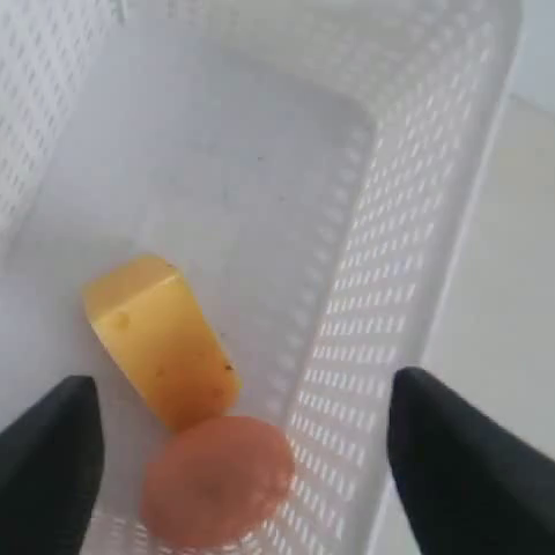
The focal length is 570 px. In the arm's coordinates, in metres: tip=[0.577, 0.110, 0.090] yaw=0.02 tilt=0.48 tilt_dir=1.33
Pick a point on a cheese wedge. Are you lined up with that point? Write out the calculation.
Cheese wedge: pixel (158, 340)
Where the gripper would land: (204, 373)
Offset right in the image ≈ -0.017 m
Offset up in the image ≈ 0.012 m
Image right, in the arm's axes = (cos(yaw), sin(yaw)) = (cos(0.02), sin(0.02)) = (1.000, 0.020)
Image up, in the arm's axes = (-sin(yaw), cos(yaw)) = (-0.020, 1.000)
Move = offset right * image right + offset up * image up = -0.017 * (1.000, 0.020) + 0.012 * (-0.020, 1.000) = (-0.017, 0.012) m
New position = tip + move = (0.577, 0.110) + (-0.017, 0.012) = (0.560, 0.122) m
Distance to move = sqrt((-0.017)^2 + 0.012^2) = 0.021 m
Lined up (within 0.02 m)? 0.021 >= 0.02, so no
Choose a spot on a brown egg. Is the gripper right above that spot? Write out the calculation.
Brown egg: pixel (216, 481)
Where the gripper would land: (204, 373)
Offset right in the image ≈ 0.003 m
Offset up in the image ≈ -0.033 m
Image right, in the arm's axes = (cos(yaw), sin(yaw)) = (cos(0.02), sin(0.02)) = (1.000, 0.020)
Image up, in the arm's axes = (-sin(yaw), cos(yaw)) = (-0.020, 1.000)
Move = offset right * image right + offset up * image up = 0.003 * (1.000, 0.020) + (-0.033) * (-0.020, 1.000) = (0.004, -0.033) m
New position = tip + move = (0.577, 0.110) + (0.004, -0.033) = (0.581, 0.077) m
Distance to move = sqrt(0.004^2 + (-0.033)^2) = 0.033 m
Lined up (within 0.02 m)? 0.033 >= 0.02, so no
